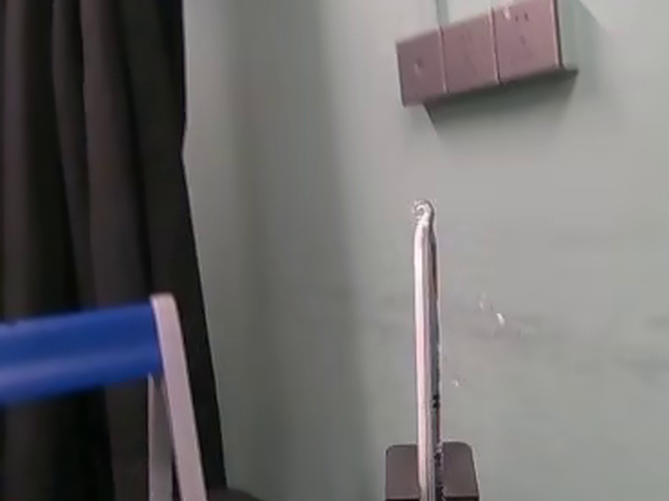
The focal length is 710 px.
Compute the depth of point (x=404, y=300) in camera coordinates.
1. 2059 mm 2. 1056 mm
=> 2
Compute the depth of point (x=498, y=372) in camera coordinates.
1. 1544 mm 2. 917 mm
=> 2
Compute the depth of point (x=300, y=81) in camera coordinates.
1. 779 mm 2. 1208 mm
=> 2
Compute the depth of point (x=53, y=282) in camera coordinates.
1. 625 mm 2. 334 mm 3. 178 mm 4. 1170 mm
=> 4
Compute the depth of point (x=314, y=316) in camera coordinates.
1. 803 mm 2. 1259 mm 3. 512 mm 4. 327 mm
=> 2
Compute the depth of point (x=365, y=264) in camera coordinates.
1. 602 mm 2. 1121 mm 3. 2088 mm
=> 2
